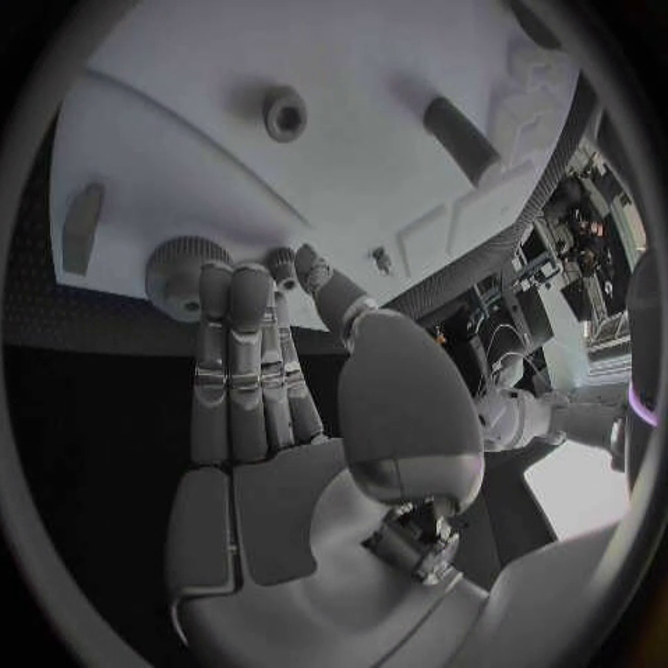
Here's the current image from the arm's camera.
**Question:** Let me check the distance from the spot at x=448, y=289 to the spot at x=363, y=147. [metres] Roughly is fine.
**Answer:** 0.49m.

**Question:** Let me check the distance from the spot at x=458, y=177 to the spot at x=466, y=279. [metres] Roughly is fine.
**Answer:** 0.44m.

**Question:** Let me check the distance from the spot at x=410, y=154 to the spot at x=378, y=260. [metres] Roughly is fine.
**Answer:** 0.09m.

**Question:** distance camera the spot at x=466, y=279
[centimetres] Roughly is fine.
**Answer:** 45cm.

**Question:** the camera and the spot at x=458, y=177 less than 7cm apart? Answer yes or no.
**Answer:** No.

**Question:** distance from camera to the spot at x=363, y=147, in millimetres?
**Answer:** 74mm.

